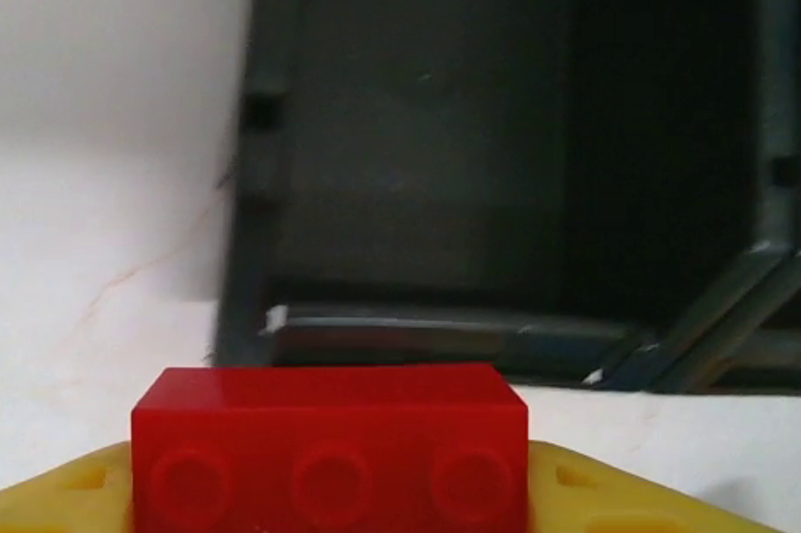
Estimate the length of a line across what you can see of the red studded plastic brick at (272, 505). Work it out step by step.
Actual span ~ 4.4 cm
Endpoints: (133, 505), (527, 505)
Apparent span = 527 - 133 = 394 px
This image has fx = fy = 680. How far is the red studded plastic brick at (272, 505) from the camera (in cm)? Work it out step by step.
Distance = focal length * actual span / apparent span = 680 * 4.4 / 394 = 7.6 cm
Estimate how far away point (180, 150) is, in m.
0.20
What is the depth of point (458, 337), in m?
0.17
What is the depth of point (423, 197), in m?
0.21
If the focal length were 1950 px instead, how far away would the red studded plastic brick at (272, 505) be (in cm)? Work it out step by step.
Distance = focal length * actual span / apparent span = 1950 * 4.4 / 394 = 21.8 cm
